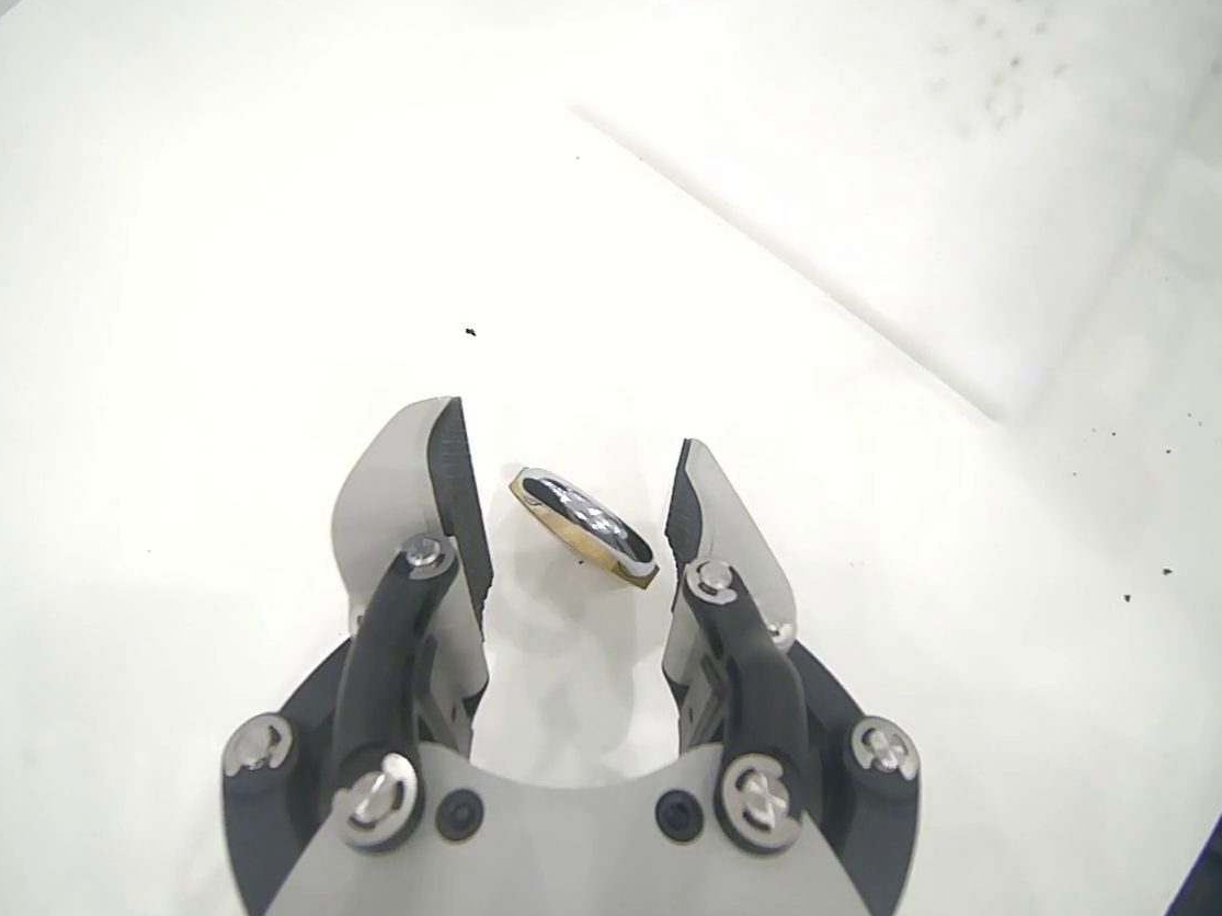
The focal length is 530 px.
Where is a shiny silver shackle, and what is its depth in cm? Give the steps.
Pixel: (590, 517)
Edges: (518, 471), (652, 580)
Apparent size = √((652 - 518)² + (580 - 471)²) = 173 px
Physical size ≈ 4.6 cm
Distance from the camera = focal length × physical size / apparent size = 530 × 4.6 / 173 = 14.1 cm
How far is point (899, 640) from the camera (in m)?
0.163
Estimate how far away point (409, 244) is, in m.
0.186
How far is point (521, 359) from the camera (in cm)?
17.8
